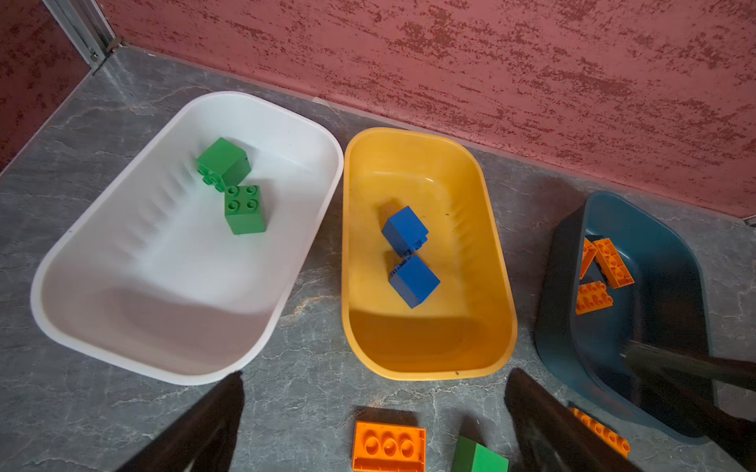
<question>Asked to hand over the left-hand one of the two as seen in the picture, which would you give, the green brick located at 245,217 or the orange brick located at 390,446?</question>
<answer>The green brick.</answer>
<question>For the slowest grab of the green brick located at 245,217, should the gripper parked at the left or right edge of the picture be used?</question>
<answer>Right.</answer>
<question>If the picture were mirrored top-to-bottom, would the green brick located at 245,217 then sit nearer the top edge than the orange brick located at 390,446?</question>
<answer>No.</answer>
